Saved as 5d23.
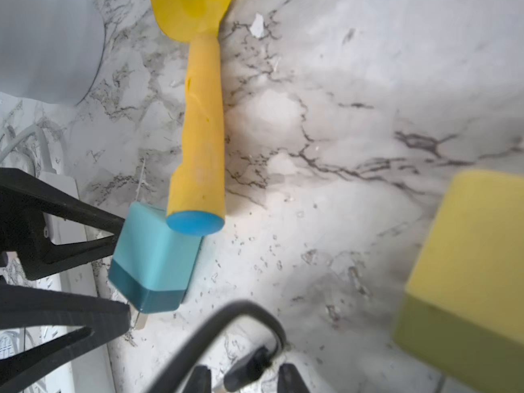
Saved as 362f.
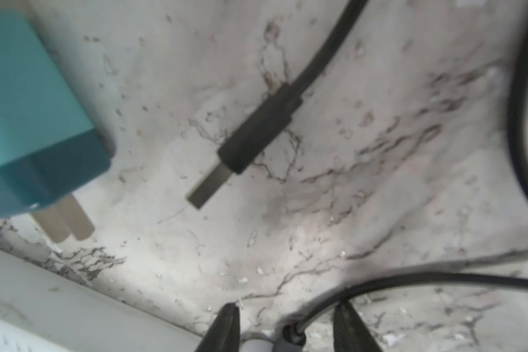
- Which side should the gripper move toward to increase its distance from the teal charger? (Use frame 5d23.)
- right
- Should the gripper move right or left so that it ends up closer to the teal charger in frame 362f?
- left
